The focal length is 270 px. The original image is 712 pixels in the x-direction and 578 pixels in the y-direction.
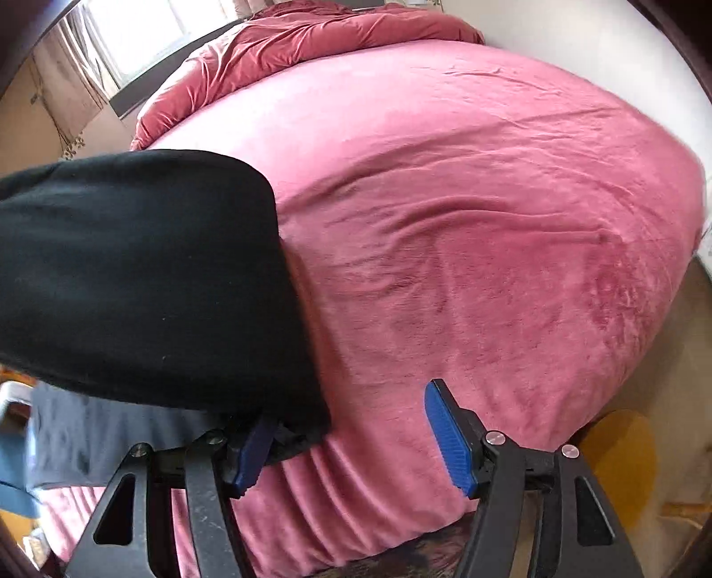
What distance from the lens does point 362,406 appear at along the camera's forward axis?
0.446 feet

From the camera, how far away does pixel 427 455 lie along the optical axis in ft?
0.385

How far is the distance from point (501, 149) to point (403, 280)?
0.197m

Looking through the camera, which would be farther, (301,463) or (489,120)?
(489,120)

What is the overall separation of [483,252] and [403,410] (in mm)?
111

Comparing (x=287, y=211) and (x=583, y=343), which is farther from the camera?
(x=287, y=211)

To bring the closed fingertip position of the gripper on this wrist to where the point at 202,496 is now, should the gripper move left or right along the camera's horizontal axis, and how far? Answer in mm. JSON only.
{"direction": "left", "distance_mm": 38}

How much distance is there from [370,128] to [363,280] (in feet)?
0.699

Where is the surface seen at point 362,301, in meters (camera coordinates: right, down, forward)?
(0.006, -0.005, 0.164)

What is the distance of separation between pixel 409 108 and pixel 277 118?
21.6 cm

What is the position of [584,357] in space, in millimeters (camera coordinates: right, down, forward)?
(136, 28, 116)

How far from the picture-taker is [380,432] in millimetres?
128

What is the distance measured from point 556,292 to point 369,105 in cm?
34.1

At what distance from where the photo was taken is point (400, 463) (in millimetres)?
118

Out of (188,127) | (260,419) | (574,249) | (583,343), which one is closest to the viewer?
(260,419)

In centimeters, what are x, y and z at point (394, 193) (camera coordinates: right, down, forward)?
(3.4, -9.2, 20.3)

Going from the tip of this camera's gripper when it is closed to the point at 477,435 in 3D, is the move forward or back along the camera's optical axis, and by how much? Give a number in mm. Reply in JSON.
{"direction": "back", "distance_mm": 53}

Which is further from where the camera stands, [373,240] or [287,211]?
[287,211]

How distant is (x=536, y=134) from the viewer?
0.732 ft

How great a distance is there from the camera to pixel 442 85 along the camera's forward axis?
12.78 inches

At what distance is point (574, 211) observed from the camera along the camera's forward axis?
162 millimetres

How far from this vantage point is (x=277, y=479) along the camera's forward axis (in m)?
0.124

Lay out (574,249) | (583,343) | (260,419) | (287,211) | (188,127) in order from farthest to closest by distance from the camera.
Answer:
(188,127)
(287,211)
(574,249)
(583,343)
(260,419)

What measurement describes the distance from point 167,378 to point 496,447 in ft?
0.349

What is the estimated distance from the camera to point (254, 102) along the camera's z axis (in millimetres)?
474

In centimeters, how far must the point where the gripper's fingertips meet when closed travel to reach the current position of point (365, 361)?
2.0

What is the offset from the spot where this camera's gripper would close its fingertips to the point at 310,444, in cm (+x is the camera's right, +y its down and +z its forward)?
(-2.2, 3.2, -0.3)
